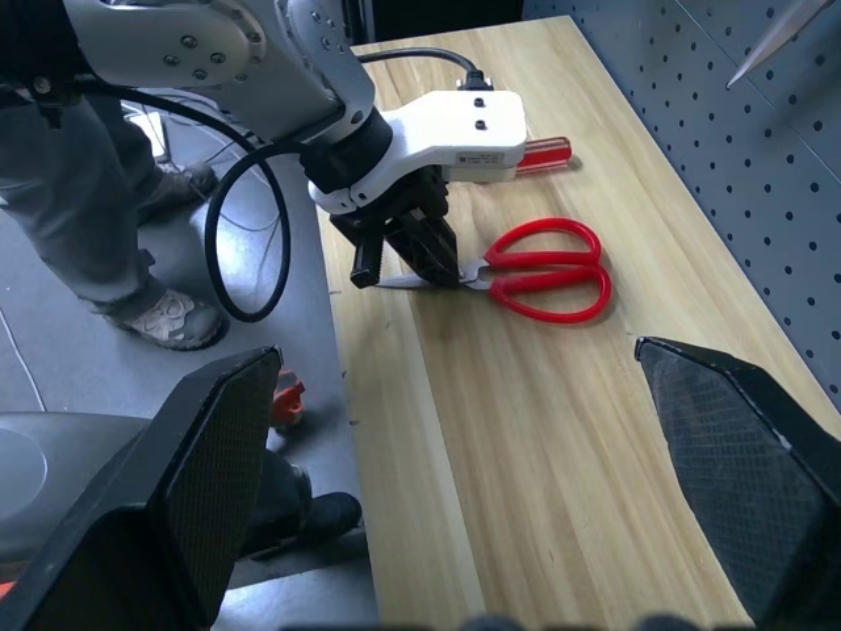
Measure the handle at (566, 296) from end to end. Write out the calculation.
True span ≈ 7.2 cm
Edges: (504, 305), (611, 290)
Span in pixels = √((611 − 504)² + (305 − 290)²) = 108 px
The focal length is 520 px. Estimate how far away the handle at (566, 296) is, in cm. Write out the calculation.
Depth = focal length × true span / span in pixels = 520 × 7.2 / 108 = 34.7 cm
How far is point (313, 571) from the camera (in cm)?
87.3
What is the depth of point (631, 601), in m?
0.259
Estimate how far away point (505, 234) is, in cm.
38.0
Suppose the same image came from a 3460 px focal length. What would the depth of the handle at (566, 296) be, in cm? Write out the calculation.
Depth = focal length × true span / span in pixels = 3460 × 7.2 / 108 = 230.7 cm
